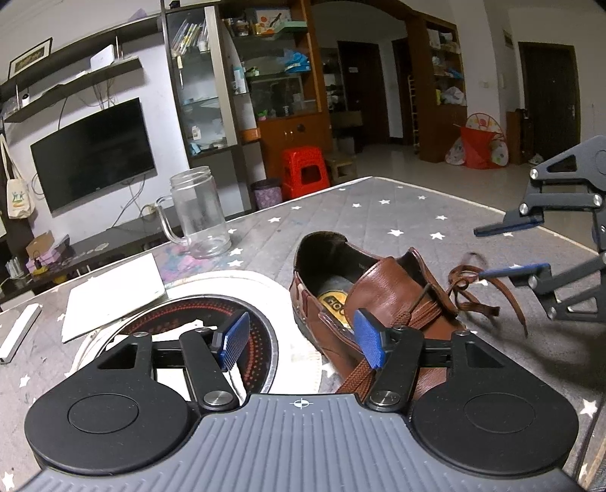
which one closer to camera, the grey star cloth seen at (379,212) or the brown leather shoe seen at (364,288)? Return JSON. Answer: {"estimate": "brown leather shoe"}
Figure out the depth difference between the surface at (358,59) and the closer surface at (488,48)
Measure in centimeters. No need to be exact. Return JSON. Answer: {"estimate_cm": 150}
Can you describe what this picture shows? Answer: A gripper is held over a table in a living room, with a shoe, a glass jug and a round black cooking surface on a star-patterned cover, and a television and shelves behind.
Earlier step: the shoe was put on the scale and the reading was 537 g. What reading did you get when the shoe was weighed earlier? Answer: 537 g
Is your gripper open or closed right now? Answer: My gripper is open, with a gap between its two fingers.
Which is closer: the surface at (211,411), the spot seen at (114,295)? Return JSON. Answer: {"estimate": "surface at (211,411)"}
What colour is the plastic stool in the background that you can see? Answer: The plastic stool is red.
